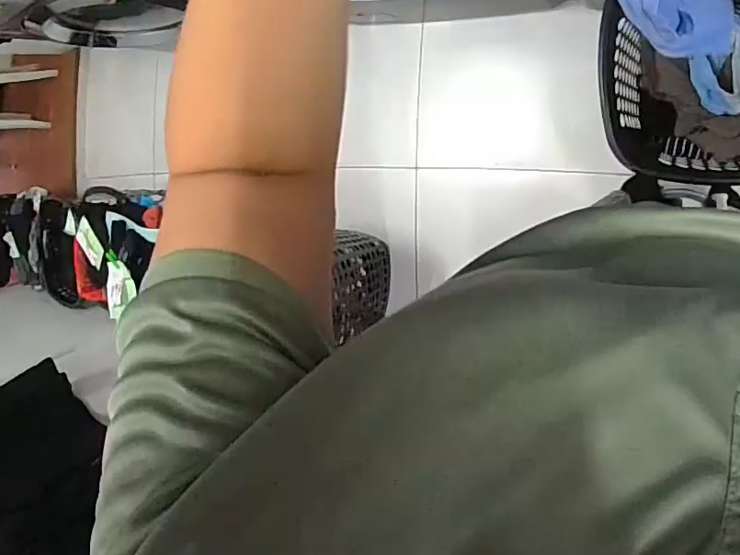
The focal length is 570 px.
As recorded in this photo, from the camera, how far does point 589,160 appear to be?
1.33m

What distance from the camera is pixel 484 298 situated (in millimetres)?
212

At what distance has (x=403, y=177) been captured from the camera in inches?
61.76

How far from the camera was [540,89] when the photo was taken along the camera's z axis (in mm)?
1354

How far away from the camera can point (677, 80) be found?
0.88 meters

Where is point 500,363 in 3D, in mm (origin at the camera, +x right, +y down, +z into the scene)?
(44, 29, 188)

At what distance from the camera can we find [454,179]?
58.93 inches

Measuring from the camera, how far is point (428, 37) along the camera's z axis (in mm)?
1445

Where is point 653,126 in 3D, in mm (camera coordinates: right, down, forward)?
(541, -305, 984)

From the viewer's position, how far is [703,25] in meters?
0.33

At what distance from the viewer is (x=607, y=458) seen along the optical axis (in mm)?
163
